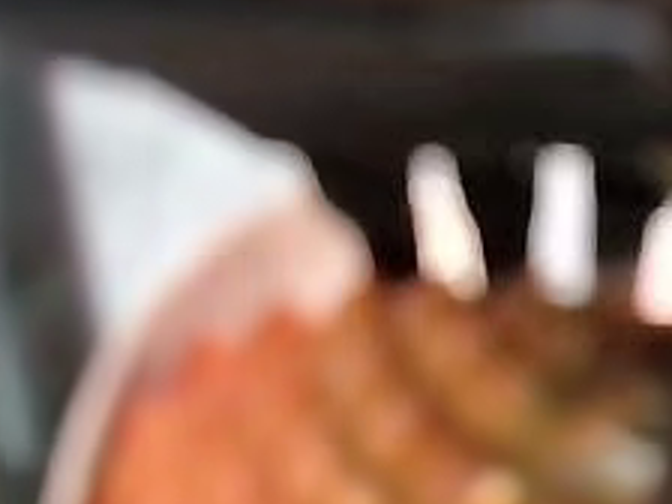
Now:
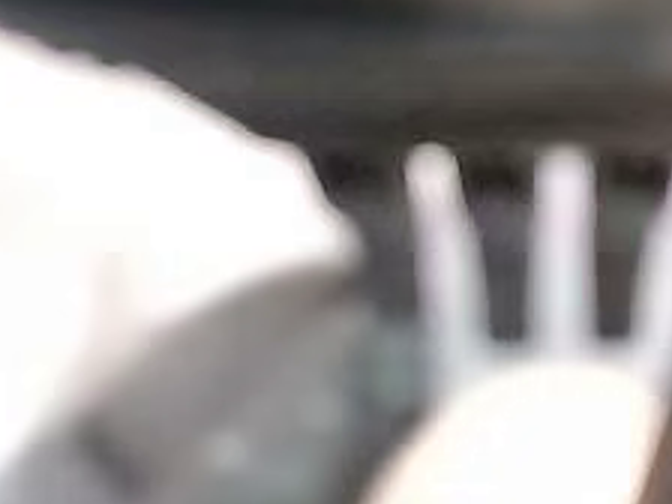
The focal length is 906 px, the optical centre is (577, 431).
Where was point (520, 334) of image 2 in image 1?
moved
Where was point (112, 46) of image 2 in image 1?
on the gripper
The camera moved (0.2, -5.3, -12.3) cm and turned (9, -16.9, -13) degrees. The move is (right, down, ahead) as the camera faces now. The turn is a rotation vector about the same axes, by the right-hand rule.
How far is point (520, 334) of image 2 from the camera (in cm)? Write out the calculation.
In image 1: it moved, so can't triangulate
Depth ≈ 10.5 cm
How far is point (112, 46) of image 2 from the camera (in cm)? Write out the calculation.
In image 1: it moves with the camera, so can't triangulate
Depth ≈ 4.9 cm
